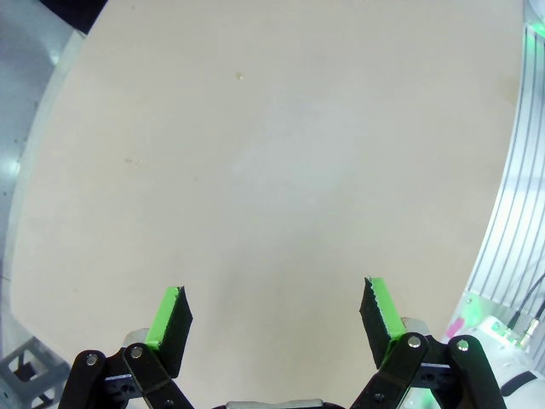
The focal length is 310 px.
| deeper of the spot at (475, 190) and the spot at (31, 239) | The spot at (31, 239). |
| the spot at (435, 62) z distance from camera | 31.2 cm. |
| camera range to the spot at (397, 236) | 31.9 cm. |
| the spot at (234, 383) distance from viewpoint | 33.4 cm. |
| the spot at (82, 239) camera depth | 34.9 cm. |
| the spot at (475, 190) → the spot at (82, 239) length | 49.4 cm. |
